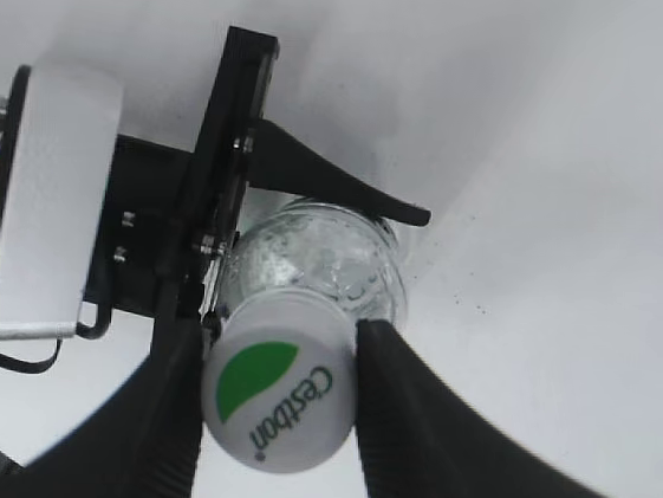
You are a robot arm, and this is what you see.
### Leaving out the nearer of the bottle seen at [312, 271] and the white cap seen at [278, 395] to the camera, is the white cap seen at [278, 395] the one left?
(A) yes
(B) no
(B)

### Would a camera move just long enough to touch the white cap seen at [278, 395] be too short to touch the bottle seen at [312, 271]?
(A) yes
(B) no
(A)

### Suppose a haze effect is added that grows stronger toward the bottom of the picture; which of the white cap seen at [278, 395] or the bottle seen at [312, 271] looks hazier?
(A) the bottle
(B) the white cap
(B)

